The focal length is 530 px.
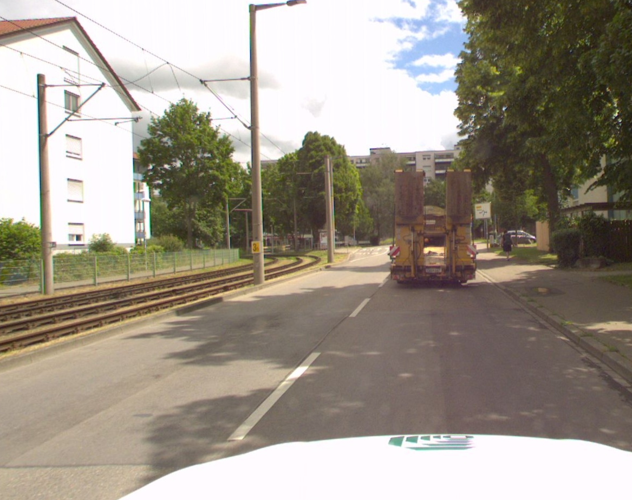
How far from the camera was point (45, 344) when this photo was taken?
9.23 m

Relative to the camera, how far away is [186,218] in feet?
172

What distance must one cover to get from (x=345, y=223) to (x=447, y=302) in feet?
225

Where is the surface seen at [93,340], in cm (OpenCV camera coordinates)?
(-323, 134, 892)

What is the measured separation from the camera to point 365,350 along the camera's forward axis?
23.4 ft

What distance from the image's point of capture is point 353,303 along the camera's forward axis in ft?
40.7

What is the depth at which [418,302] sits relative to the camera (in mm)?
12034

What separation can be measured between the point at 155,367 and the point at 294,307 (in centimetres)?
539

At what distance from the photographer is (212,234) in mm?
62603

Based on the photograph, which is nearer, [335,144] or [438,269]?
[438,269]

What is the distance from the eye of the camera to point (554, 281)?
1447cm

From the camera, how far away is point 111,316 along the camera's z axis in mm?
12591

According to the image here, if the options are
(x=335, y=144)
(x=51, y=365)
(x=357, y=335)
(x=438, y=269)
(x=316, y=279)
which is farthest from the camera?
(x=335, y=144)

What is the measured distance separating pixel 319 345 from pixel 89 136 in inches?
1376

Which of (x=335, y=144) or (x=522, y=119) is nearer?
(x=522, y=119)

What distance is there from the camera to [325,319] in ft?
33.7

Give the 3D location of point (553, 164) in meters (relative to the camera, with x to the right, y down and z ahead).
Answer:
(14.23, -5.04, 29.09)

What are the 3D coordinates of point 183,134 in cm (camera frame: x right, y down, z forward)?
(-1201, -1103, 5397)

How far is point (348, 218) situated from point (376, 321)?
61.9 m

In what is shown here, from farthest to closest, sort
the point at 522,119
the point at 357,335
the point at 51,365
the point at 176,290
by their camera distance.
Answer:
the point at 176,290, the point at 522,119, the point at 357,335, the point at 51,365

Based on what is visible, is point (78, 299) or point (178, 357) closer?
point (178, 357)

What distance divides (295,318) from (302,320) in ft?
0.82

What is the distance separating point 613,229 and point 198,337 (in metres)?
15.8
